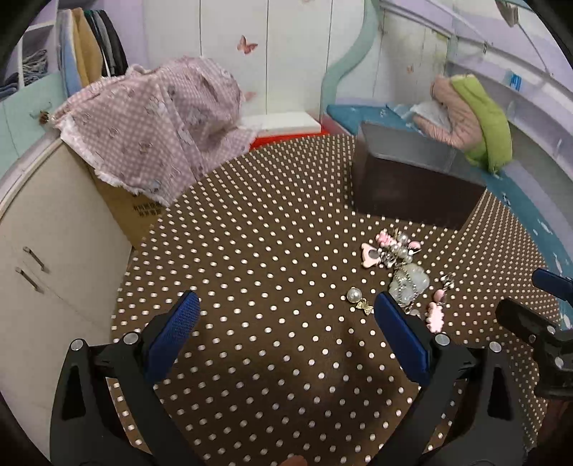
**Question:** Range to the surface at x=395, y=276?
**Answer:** About 0.158 m

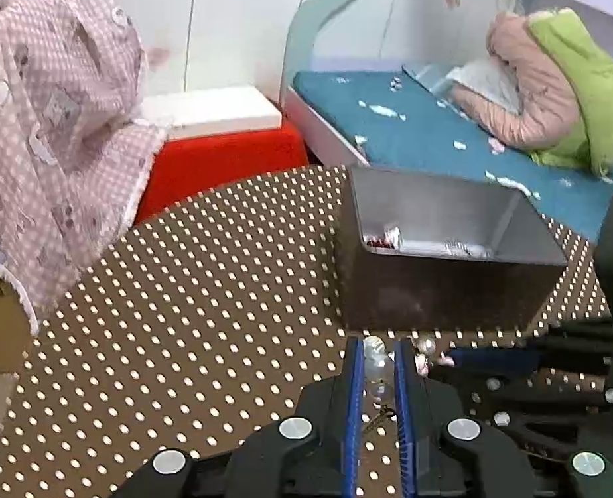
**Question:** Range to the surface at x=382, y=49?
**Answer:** About 1.531 m

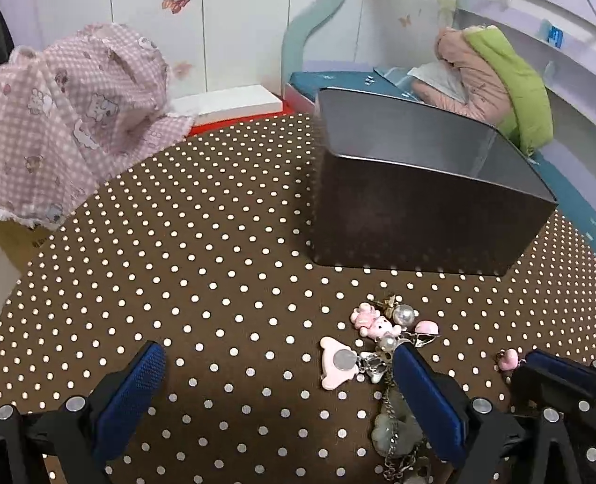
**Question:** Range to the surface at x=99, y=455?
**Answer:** About 0.045 m

